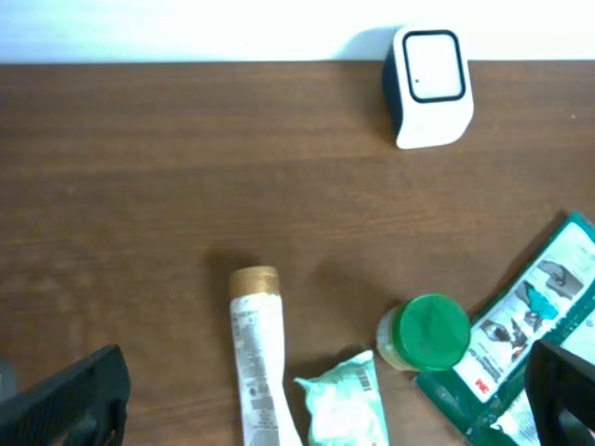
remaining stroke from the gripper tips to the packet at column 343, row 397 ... 18.8 centimeters
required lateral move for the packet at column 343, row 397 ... Right
